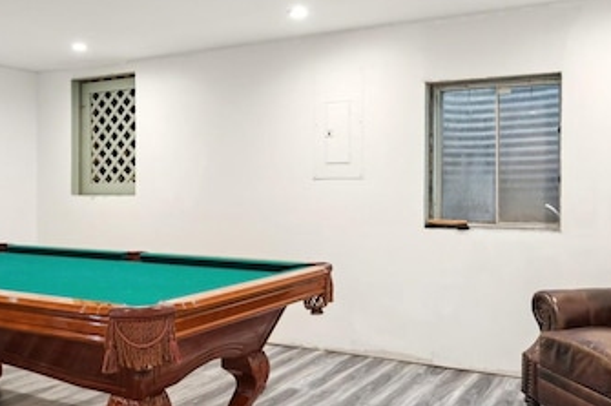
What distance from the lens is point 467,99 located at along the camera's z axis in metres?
4.42

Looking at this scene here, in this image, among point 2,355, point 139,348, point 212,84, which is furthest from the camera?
point 212,84

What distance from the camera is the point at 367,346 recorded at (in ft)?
15.3

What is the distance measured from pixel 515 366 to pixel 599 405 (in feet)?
4.27

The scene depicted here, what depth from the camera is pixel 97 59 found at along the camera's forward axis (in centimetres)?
555

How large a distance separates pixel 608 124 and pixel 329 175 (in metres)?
1.90

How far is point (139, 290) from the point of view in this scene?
2560 mm

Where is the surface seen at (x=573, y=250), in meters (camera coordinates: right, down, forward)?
(1.65, 0.29, 3.97)

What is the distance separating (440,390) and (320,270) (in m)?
1.39

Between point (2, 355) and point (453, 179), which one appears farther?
point (453, 179)

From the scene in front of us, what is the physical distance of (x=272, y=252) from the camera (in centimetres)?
502

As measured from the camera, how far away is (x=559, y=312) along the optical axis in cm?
333

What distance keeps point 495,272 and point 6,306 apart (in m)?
3.01

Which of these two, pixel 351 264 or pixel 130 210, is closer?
pixel 351 264

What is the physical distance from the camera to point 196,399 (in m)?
3.65

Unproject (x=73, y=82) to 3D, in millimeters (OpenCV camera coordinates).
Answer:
(-2260, -1177, 6034)

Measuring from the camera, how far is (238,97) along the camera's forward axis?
16.8 ft

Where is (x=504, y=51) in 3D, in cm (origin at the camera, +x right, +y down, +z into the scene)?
(130, -99, 413)

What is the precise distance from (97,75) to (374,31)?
2809 millimetres

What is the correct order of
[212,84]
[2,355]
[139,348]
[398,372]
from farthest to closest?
[212,84], [398,372], [2,355], [139,348]

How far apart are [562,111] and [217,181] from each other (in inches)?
106

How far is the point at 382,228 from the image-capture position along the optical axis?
4569 millimetres

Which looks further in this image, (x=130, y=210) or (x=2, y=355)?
(x=130, y=210)
